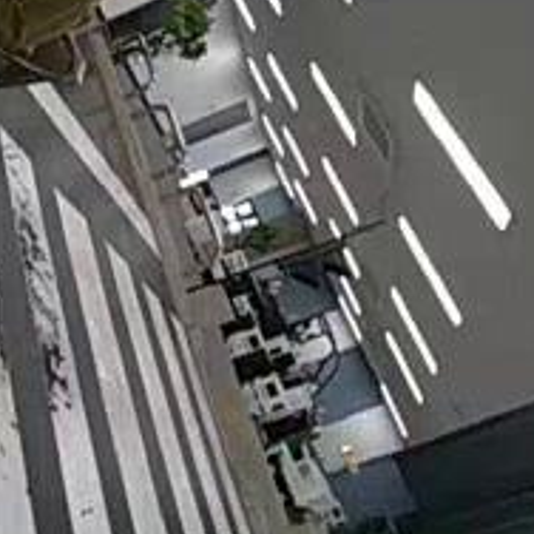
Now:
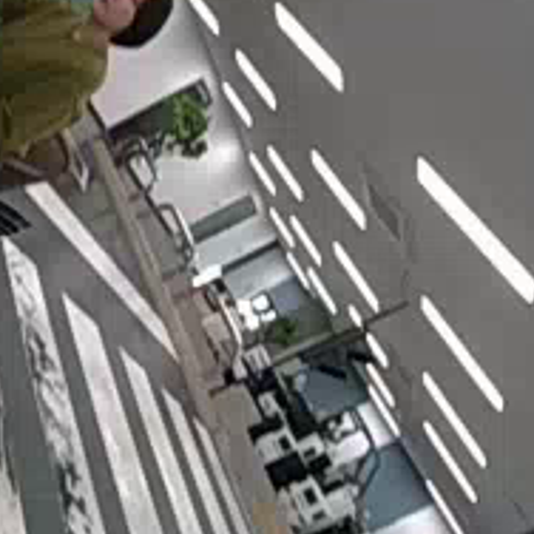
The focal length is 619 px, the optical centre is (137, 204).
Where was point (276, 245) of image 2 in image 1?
[266, 153]
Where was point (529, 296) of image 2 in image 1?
[502, 225]
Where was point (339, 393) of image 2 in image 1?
[310, 300]
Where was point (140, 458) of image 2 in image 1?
[119, 345]
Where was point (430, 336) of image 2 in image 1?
[403, 254]
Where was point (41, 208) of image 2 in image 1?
[41, 106]
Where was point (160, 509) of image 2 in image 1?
[134, 392]
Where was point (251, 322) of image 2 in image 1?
[233, 226]
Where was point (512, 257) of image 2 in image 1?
[492, 187]
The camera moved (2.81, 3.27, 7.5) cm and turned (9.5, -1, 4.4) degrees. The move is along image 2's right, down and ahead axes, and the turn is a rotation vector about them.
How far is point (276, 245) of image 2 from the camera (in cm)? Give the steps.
Same point in image 1: (266, 153)
Lens distortion: small
Without the rotation = (266, 153) rotated by (-9.5, 1, -4.4) degrees = (277, 246)
Disparity in x = 277 - 276 = 1 px, too small to triangulate
Depth ~ 869.3 cm
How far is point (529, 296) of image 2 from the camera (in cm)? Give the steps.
Same point in image 1: (502, 225)
Lens distortion: small
Without the rotation = (502, 225) rotated by (-9.5, 1, -4.4) degrees = (527, 300)
Disparity in y = 300 - 296 = 4 px, too small to triangulate
Depth ~ 406.4 cm
